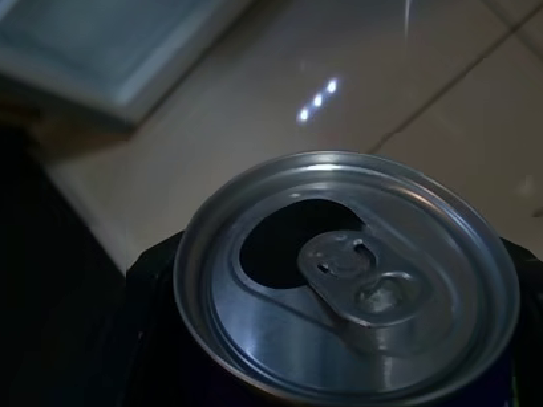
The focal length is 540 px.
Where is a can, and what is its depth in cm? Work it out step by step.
Pixel: (347, 296)
Endpoints: (189, 333), (513, 333)
Size in pixels = 513 − 189 = 324 px
Physical size ≈ 4.1 cm
Distance from the camera = focal length × physical size / size in pixels = 540 × 4.1 / 324 = 6.8 cm
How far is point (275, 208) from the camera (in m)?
0.08
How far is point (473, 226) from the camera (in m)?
0.08
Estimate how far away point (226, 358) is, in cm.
6.5
